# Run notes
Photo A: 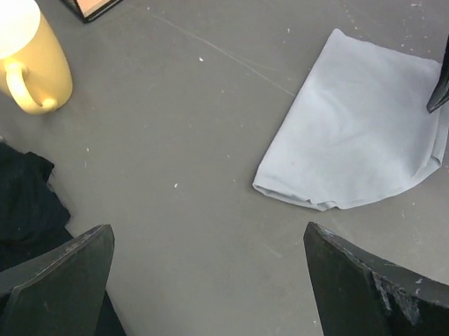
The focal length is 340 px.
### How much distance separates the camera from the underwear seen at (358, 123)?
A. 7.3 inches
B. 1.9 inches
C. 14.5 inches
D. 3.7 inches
C.

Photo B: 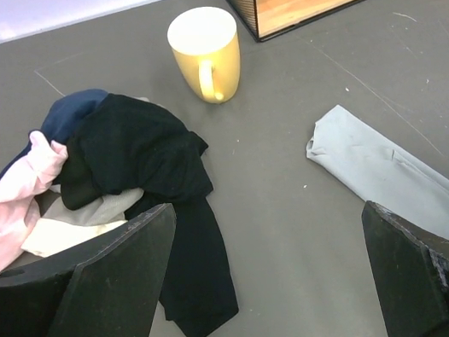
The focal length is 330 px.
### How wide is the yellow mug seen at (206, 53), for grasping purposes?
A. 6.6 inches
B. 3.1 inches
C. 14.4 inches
B.

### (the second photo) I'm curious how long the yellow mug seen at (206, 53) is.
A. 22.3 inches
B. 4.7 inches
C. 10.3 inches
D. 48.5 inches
B.

